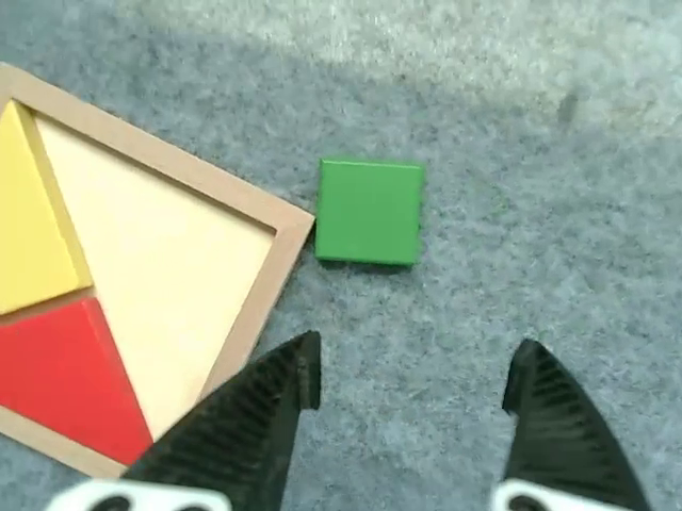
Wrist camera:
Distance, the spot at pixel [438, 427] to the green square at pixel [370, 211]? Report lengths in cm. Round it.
About 8cm.
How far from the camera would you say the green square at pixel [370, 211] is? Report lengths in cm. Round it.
About 16cm.
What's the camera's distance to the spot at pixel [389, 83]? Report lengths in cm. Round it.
About 17cm.
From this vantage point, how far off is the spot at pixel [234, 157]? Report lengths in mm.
About 173mm.
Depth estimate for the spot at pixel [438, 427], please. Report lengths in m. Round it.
About 0.18m.
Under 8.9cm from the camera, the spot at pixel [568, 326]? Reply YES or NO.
NO.
